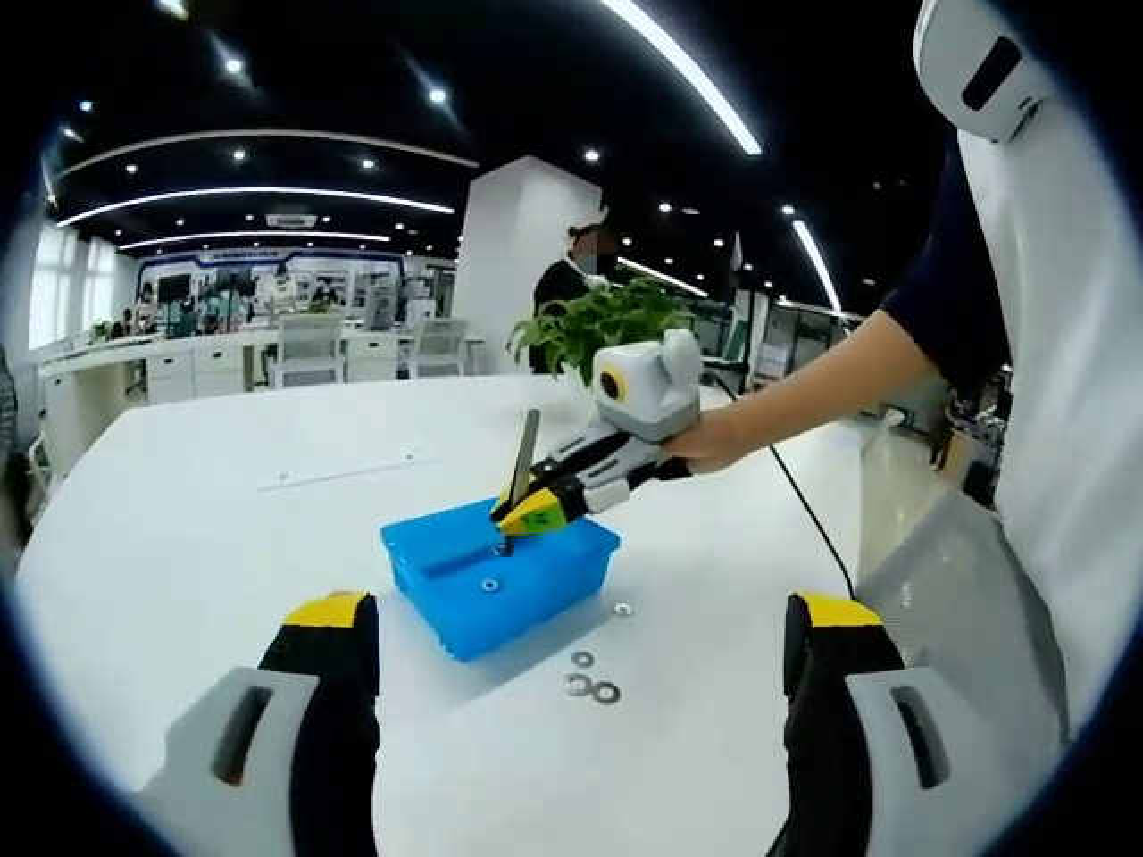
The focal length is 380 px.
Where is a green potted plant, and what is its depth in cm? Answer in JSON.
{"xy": [633, 313], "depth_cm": 73.9}
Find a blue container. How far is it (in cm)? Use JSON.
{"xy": [470, 584], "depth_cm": 28.9}
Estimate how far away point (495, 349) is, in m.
3.25
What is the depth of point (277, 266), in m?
3.87
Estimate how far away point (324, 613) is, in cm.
7.4
